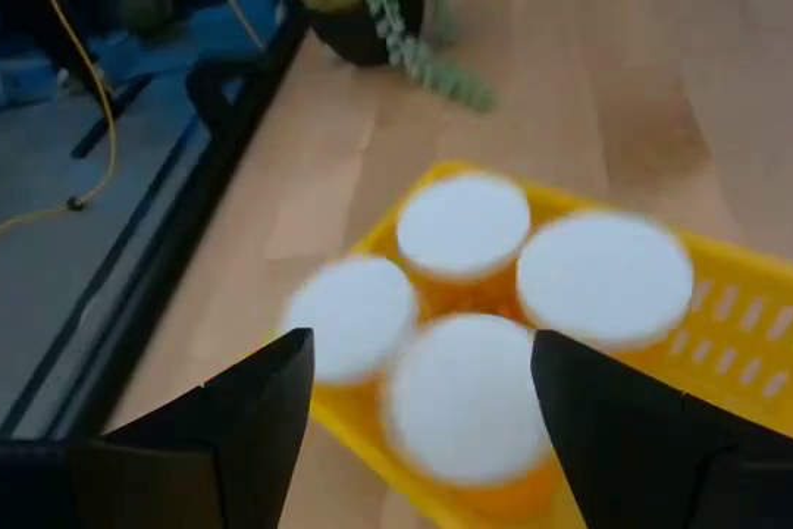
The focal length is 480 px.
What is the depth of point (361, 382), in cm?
13.8
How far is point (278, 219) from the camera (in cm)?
29.7
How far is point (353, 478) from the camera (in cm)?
18.5
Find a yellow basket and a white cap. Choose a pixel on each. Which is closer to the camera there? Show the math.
Yellow basket: at (746, 354), depth: about 15.0 cm
White cap: at (461, 406), depth: about 12.2 cm
Depths: 12.2 < 15.0
Closer to the camera: white cap
